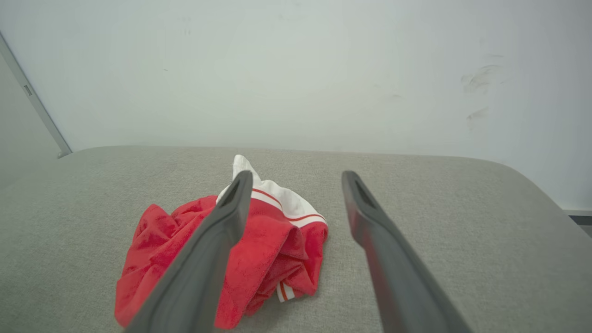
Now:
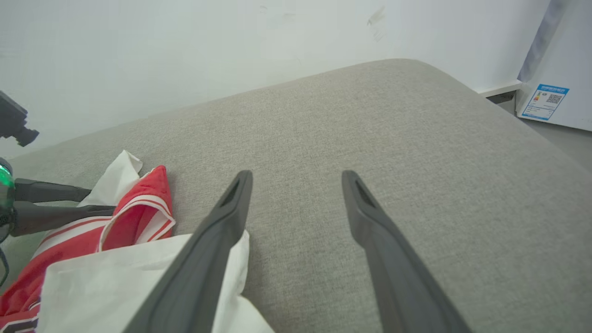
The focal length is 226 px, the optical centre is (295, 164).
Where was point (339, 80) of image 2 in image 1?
[439, 170]
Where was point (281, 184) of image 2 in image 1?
hidden
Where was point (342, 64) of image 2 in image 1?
[432, 146]
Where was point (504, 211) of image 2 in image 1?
out of view
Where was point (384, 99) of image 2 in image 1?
[484, 204]
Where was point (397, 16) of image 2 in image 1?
[498, 119]
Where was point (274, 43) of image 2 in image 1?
[376, 115]
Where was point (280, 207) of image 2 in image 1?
hidden
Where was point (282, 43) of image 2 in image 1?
[383, 117]
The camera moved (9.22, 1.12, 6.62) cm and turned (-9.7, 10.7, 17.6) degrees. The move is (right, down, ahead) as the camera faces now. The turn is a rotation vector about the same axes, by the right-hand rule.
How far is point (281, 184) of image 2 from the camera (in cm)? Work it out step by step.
Match in image 1: hidden, so can't triangulate
Estimated depth ~ 22.2 cm
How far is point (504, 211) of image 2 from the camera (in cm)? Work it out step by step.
Match in image 1: out of view, so can't triangulate
Estimated depth ~ 17.1 cm
